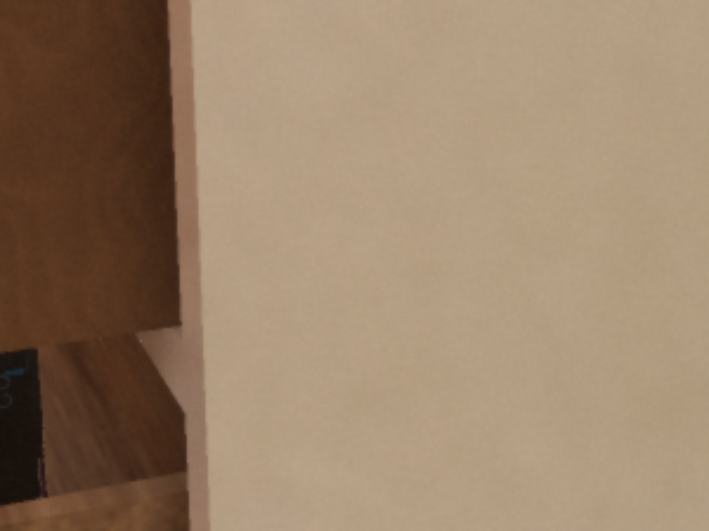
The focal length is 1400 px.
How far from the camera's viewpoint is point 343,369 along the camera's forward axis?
0.924 feet

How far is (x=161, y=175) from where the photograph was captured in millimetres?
282

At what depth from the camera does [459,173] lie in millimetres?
277

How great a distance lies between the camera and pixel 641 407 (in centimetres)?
31.4

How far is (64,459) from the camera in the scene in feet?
1.651

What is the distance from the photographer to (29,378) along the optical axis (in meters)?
0.397
